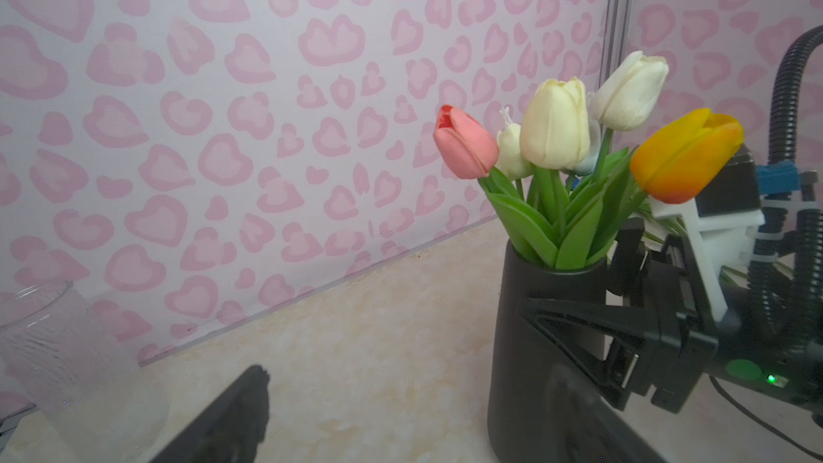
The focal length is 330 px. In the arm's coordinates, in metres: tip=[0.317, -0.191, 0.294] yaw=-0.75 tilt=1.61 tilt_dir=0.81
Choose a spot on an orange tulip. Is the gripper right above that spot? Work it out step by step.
Orange tulip: at (682, 156)
Spot straight below the gripper: below the picture
Offset right in the picture ≈ 0.142 m
Offset up in the picture ≈ 0.087 m
Picture right, in the arm's axes = (cos(yaw), sin(yaw)) = (cos(-0.75), sin(-0.75)) = (0.732, -0.682)
Picture up, in the arm's axes = (-sin(yaw), cos(yaw)) = (0.682, 0.732)
Move = offset right × picture right + offset up × picture up = 0.142 × (0.732, -0.682) + 0.087 × (0.682, 0.732) = (0.163, -0.033) m
New position = tip + move = (0.317, -0.191) + (0.163, -0.033) = (0.480, -0.224) m
Distance to move = √(0.163² + (-0.033)²) = 0.166 m
Lined up (within 0.02 m)? 0.166 ≥ 0.02, so no
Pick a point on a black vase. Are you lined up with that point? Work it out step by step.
Black vase: at (525, 356)
Spot straight below the gripper: below the picture
Offset right in the picture ≈ 0.078 m
Offset up in the picture ≈ 0.112 m
Picture right, in the arm's axes = (cos(yaw), sin(yaw)) = (cos(-0.75), sin(-0.75)) = (0.732, -0.682)
Picture up, in the arm's axes = (-sin(yaw), cos(yaw)) = (0.682, 0.732)
Move = offset right × picture right + offset up × picture up = 0.078 × (0.732, -0.682) + 0.112 × (0.682, 0.732) = (0.133, 0.029) m
New position = tip + move = (0.317, -0.191) + (0.133, 0.029) = (0.450, -0.162) m
Distance to move = √(0.133² + 0.029²) = 0.136 m
Lined up (within 0.02 m)? 0.136 ≥ 0.02, so no
